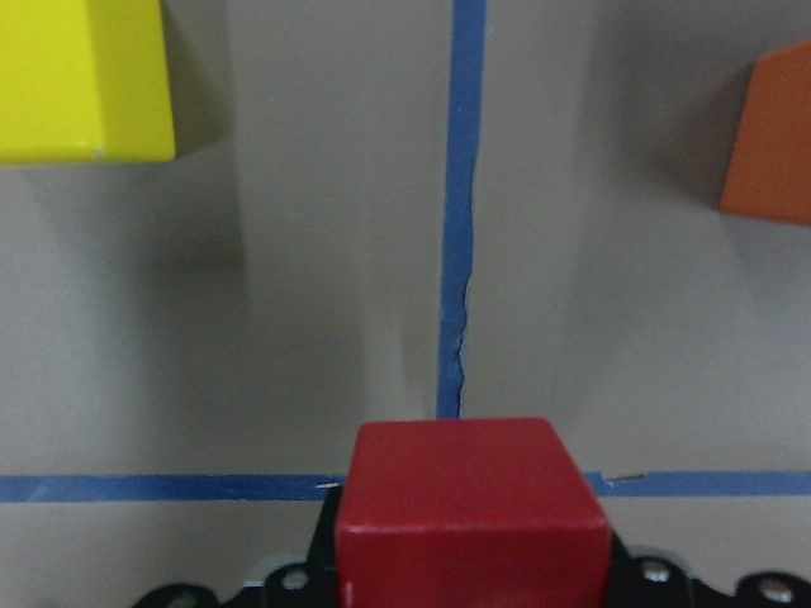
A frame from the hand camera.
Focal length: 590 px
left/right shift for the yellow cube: 3 inches left
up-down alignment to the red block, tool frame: 1 inch up
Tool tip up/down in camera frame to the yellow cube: up
